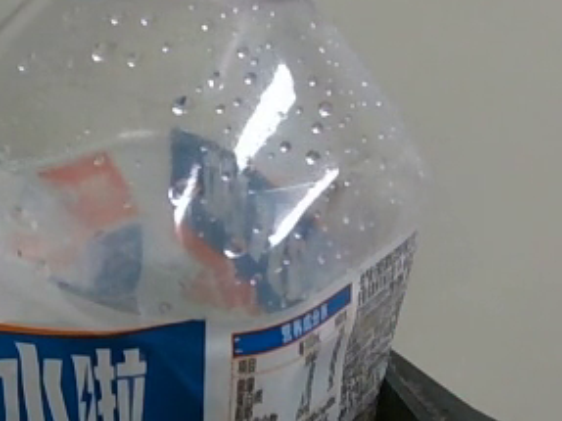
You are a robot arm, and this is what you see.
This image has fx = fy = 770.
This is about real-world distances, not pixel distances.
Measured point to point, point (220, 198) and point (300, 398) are 1 inch apart.
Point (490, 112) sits 21 inches from the camera.
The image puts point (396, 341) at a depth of 24 inches.
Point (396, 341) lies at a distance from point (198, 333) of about 21 inches.
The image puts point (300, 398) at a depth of 4 inches.
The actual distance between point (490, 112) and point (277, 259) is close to 19 inches.
